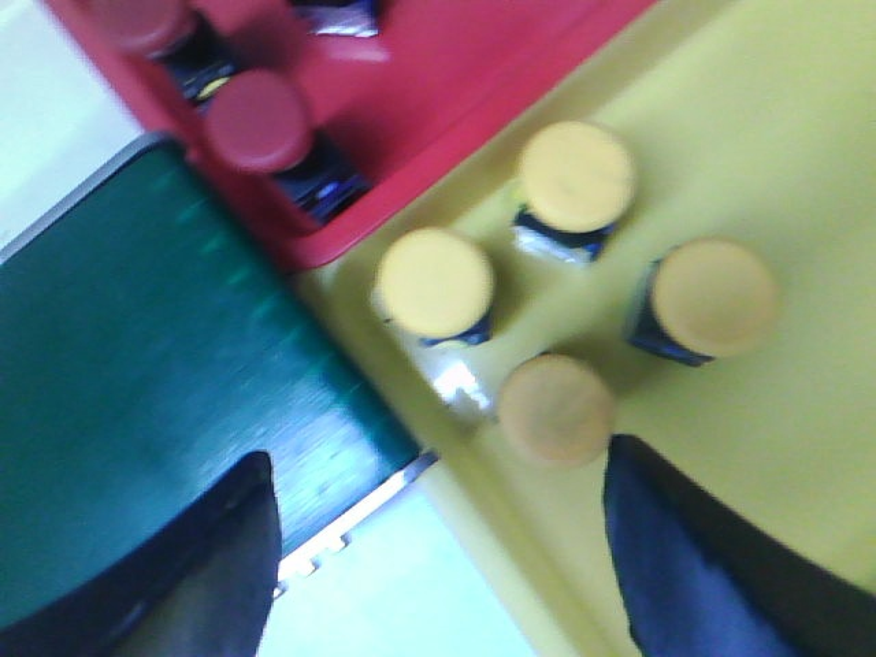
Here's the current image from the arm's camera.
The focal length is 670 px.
### Looking at this frame, how far are the fingertips from the yellow button at [576, 167]? In cm, please. Leave out the unit.
14.2

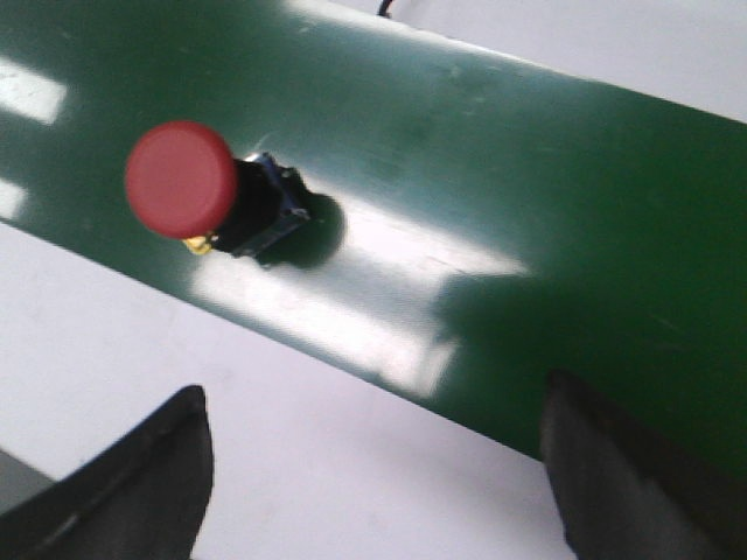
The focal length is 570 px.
### Looking at this frame, how far are the fingertips from the red button? In cm, please. Leave out the unit.
8.3

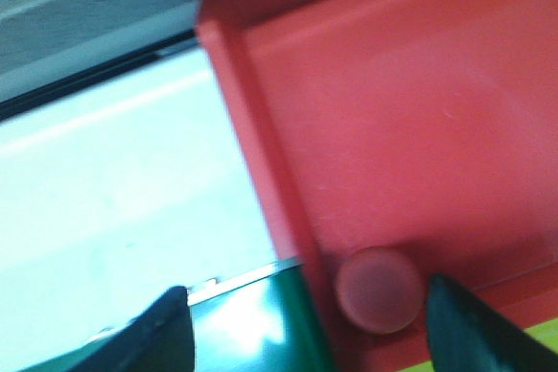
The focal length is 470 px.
### Looking at this frame, how far are the fingertips from the red tray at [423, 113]? In cm, please. Leave out the unit.
21.6

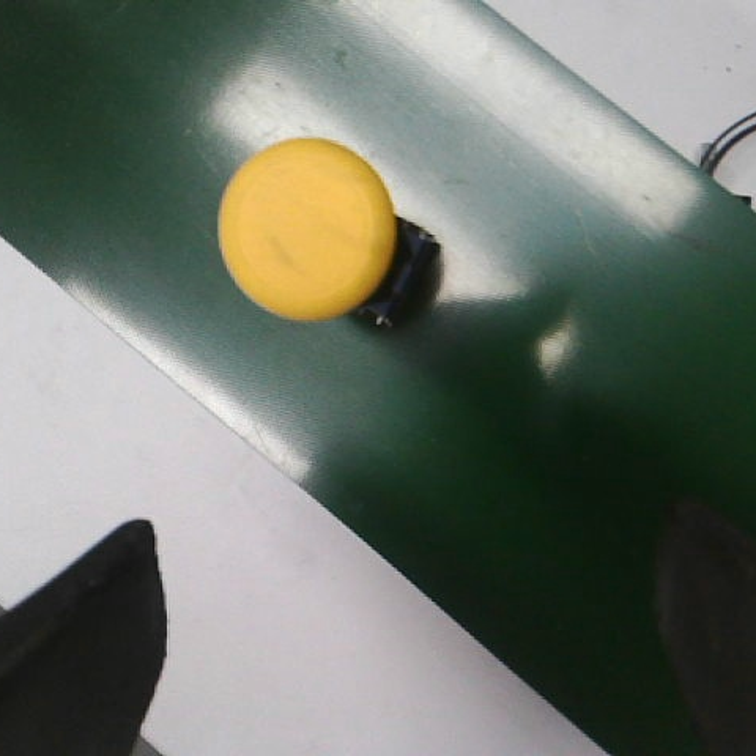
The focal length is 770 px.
### Looking at this frame, how far are the fingertips from the yellow button? In cm, please. Leave out the unit.
7.9

